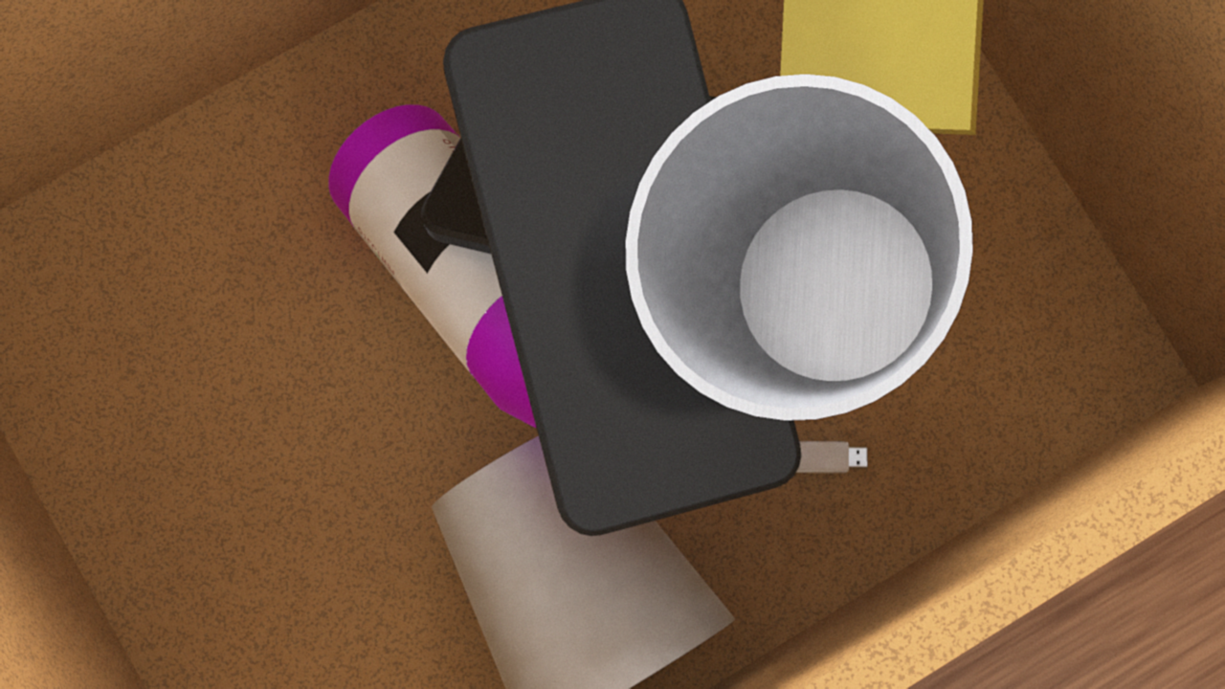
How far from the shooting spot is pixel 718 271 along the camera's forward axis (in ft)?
1.852

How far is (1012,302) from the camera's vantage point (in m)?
0.718

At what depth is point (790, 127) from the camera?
0.531 metres

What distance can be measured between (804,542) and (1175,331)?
0.502ft

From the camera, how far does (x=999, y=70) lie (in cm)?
72.7

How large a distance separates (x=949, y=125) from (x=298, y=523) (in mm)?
277

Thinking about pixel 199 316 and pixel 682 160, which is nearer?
pixel 682 160

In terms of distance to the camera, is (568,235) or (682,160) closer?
(682,160)

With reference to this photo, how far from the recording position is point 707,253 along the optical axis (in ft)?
1.823

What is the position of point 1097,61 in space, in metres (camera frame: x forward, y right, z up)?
(0.647, 0.158, 0.092)

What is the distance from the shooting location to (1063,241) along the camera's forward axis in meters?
0.722

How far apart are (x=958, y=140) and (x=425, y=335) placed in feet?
0.680

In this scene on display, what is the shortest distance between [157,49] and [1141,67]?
1.040 feet

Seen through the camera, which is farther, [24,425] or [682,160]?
[24,425]

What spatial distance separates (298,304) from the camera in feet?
2.315

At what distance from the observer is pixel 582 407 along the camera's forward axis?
589 mm

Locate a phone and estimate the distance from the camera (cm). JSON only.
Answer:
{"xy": [562, 262], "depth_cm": 59.0}

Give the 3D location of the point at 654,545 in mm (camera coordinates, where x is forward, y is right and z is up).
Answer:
(636, 13, -65)
